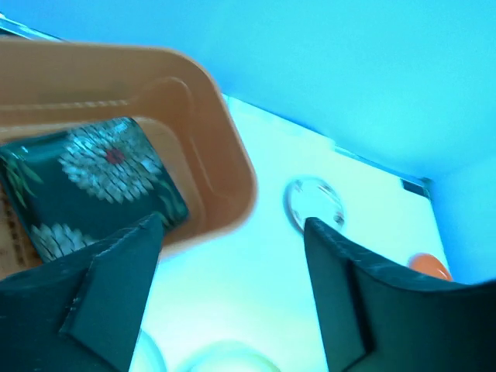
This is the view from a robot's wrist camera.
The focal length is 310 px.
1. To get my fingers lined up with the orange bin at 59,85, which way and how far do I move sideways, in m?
left 0.239
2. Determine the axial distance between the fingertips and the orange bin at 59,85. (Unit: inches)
10.9
